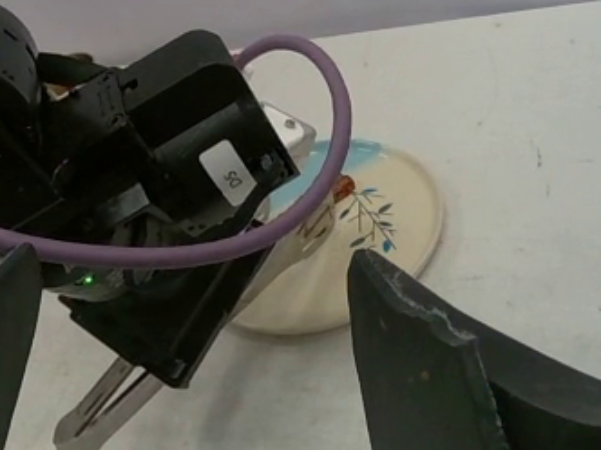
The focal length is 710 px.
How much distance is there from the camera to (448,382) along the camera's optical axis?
0.296 feet

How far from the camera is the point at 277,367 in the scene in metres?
0.496

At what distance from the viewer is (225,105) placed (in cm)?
26.7

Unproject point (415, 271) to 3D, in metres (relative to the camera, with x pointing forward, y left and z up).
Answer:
(0.511, -0.079, -0.032)

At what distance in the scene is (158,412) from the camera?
495mm

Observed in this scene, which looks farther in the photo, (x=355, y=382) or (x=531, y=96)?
(x=531, y=96)

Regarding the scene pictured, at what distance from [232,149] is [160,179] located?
30mm

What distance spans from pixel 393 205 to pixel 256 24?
0.369 meters

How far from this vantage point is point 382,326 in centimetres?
12.4

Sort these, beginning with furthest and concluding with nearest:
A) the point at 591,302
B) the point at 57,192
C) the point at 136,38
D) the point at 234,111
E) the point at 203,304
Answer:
the point at 136,38, the point at 591,302, the point at 203,304, the point at 234,111, the point at 57,192

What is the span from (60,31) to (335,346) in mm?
644

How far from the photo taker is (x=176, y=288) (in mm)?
355

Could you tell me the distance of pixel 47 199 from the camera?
24.4 centimetres

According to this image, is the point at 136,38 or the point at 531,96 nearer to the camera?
the point at 531,96

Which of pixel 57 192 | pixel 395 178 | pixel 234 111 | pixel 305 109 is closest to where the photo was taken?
pixel 57 192

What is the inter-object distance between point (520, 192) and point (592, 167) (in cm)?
5.5

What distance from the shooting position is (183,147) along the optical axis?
0.266 m

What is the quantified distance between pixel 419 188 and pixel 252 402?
21.4cm

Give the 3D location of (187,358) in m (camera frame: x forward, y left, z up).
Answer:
(0.369, 0.059, -0.070)

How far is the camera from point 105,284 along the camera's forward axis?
0.966 ft

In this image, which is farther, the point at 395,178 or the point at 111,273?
the point at 395,178

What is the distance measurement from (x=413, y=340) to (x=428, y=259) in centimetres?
42.1

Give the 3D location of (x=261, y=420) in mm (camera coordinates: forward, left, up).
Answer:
(468, 26, -127)
